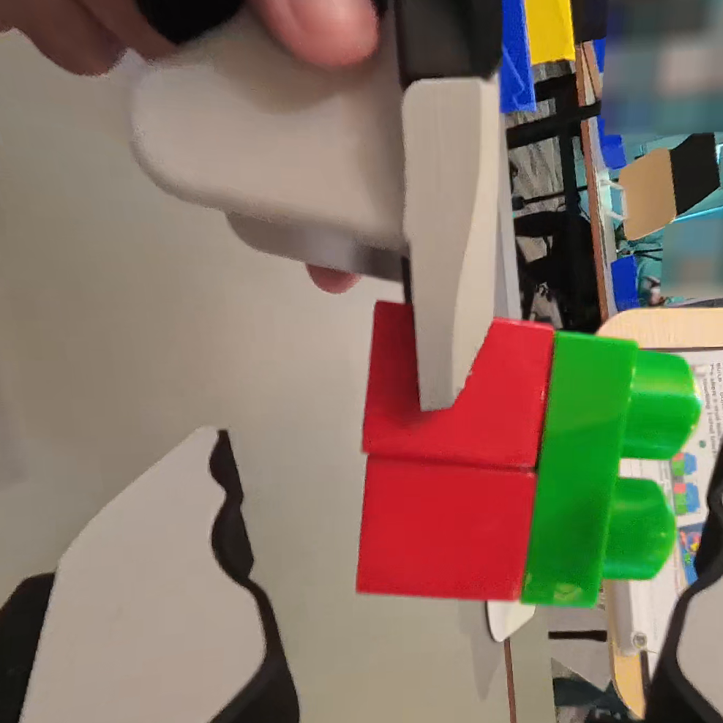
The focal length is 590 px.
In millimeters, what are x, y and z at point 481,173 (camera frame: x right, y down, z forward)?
(21, -30, 102)

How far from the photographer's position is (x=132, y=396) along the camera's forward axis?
8.90 inches

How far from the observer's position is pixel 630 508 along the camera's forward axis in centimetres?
12.4

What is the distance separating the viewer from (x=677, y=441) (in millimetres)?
124

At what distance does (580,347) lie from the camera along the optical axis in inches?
4.79

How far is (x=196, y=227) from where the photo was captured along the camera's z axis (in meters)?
0.27

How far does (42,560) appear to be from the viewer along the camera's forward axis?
18.6 cm

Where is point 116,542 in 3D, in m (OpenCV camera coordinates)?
(-0.036, 0.028, 0.094)

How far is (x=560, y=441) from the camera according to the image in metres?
0.12

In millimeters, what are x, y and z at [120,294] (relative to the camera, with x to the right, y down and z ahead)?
(-80, -20, 233)

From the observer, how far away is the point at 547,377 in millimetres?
123

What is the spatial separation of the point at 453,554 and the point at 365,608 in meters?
0.22

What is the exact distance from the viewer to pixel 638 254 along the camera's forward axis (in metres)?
3.12
